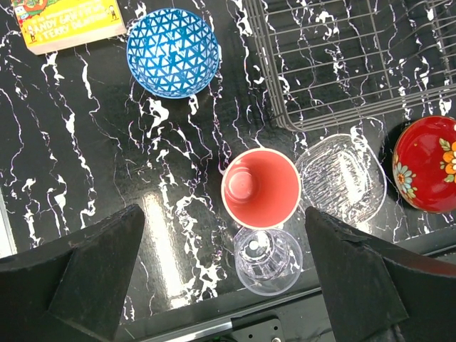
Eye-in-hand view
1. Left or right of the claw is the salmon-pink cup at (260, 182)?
right
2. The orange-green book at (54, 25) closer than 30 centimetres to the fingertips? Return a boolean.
false
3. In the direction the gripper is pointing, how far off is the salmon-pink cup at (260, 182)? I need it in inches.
about 7.0 inches
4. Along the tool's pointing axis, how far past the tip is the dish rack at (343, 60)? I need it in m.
about 0.347 metres
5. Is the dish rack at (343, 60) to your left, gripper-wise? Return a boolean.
false
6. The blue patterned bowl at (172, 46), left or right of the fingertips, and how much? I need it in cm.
left 8.3 centimetres
